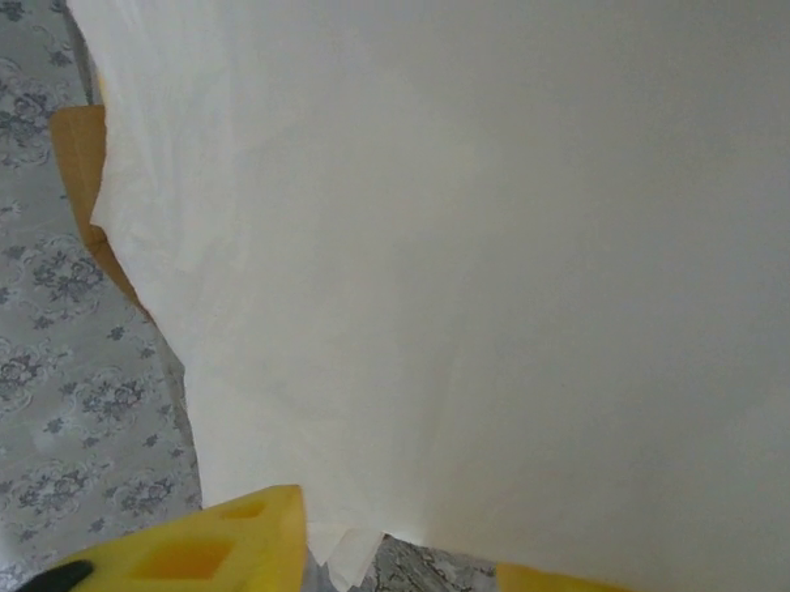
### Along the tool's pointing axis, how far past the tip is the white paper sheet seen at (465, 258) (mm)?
20 millimeters

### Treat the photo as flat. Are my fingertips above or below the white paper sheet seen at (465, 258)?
below

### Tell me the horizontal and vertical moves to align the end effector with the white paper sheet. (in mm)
12 millimeters right, 41 millimeters up

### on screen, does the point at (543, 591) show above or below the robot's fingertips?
below

